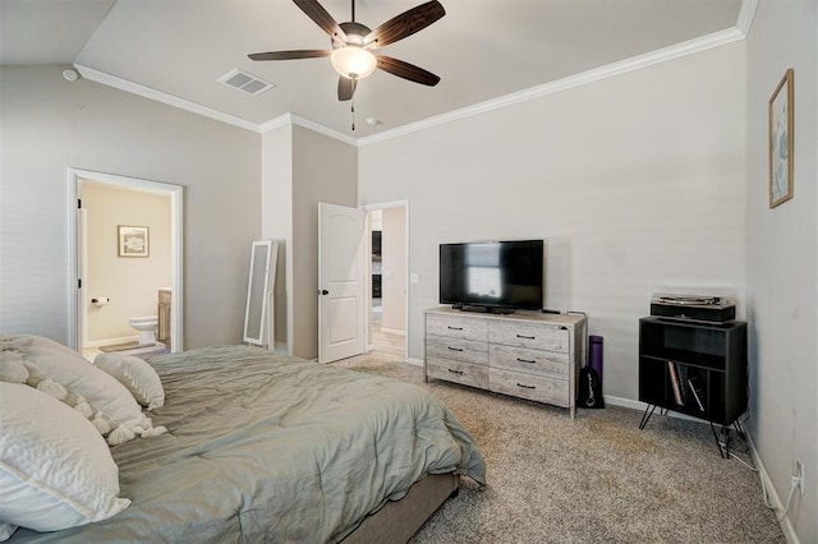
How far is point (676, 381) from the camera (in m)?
2.676
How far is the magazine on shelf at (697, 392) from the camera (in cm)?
260.9
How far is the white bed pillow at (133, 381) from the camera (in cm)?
164.2
